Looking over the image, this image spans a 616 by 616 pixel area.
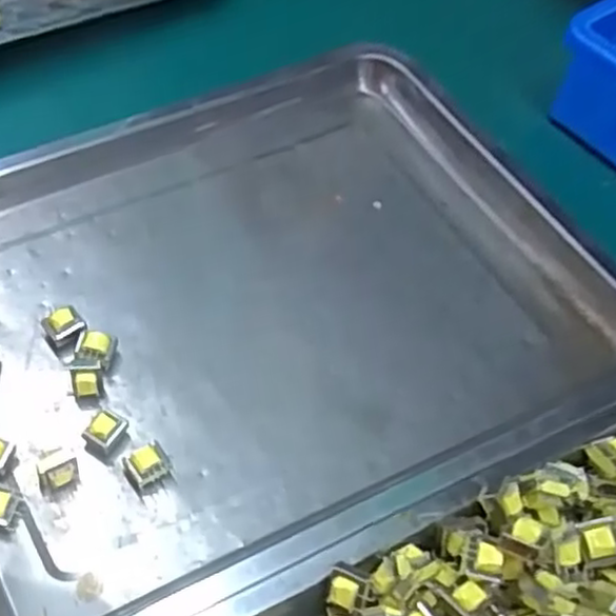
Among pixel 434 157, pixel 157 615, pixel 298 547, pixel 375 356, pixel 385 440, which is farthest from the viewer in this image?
pixel 434 157

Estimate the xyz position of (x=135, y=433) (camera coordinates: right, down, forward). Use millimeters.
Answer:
(-90, 65, 375)

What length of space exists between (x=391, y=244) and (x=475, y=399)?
113 millimetres

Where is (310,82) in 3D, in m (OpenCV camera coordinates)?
(-0.004, -0.142, 0.531)

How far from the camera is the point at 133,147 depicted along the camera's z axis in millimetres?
473

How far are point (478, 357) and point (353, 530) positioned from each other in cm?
14.4

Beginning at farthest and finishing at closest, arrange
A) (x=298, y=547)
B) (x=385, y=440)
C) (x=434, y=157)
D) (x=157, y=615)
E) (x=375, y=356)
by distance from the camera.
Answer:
(x=434, y=157), (x=375, y=356), (x=385, y=440), (x=298, y=547), (x=157, y=615)

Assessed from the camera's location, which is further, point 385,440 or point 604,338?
point 604,338

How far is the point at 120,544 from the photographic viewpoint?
335 mm

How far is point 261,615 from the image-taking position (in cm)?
31.3

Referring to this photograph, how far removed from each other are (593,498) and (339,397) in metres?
0.129

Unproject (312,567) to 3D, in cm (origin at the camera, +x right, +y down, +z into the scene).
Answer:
(0.3, 11.6, 32.4)

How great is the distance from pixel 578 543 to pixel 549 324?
151 millimetres

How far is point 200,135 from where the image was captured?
49.5cm

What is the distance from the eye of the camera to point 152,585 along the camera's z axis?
32.4 cm

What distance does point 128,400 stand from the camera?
38.5cm

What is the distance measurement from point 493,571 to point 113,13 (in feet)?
1.435

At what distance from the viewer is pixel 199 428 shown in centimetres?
38.2

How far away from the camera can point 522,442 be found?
383 millimetres

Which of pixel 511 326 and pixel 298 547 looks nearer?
pixel 298 547

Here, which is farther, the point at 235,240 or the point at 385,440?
the point at 235,240

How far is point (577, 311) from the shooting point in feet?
1.523

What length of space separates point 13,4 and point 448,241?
353 millimetres
